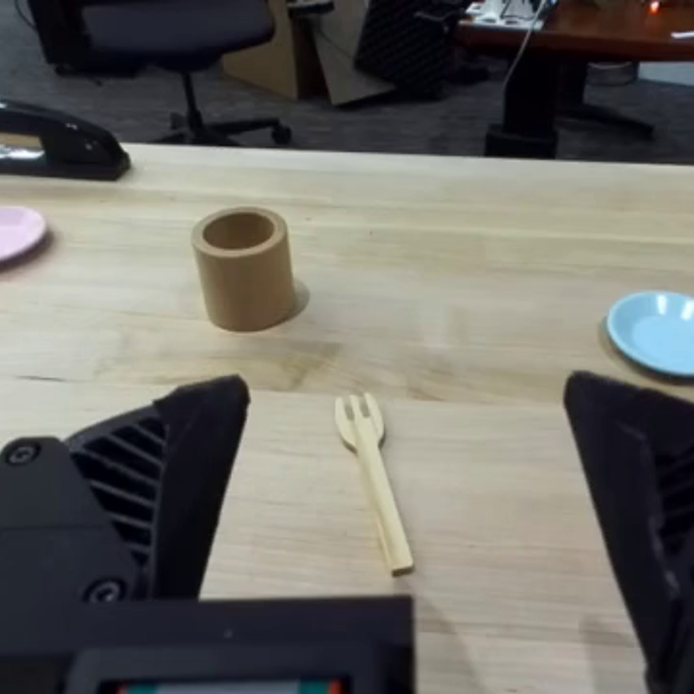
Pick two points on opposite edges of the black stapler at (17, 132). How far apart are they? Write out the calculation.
True span ≈ 6.1 cm
Edges: (14, 175), (20, 104)
Apparent span = √((20 - 14)² + (175 - 104)²) = 71 px
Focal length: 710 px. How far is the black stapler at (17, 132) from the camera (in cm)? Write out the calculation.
Depth = focal length × true span / apparent span = 710 × 6.1 / 71 = 61.0 cm
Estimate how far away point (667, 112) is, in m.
2.716
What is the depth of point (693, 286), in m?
0.491
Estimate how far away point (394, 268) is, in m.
0.504
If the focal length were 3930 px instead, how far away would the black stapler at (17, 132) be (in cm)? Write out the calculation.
Depth = focal length × true span / apparent span = 3930 × 6.1 / 71 = 337.6 cm
